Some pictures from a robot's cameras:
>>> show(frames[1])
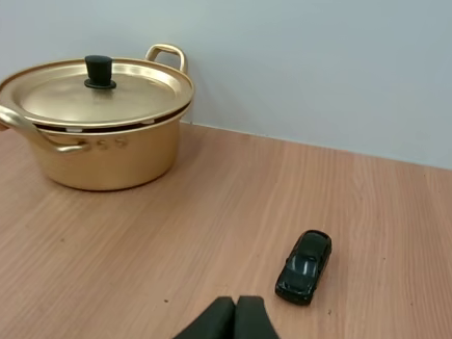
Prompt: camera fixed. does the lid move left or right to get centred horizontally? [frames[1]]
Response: right

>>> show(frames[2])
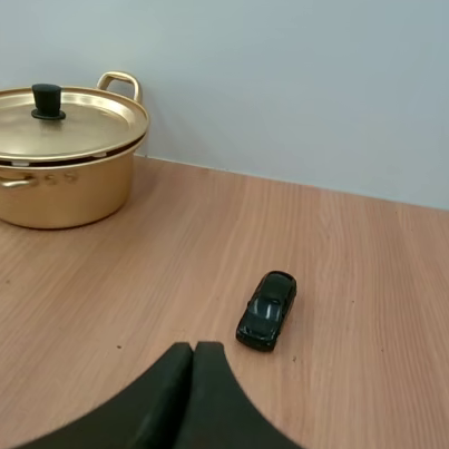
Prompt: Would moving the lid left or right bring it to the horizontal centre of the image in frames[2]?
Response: right

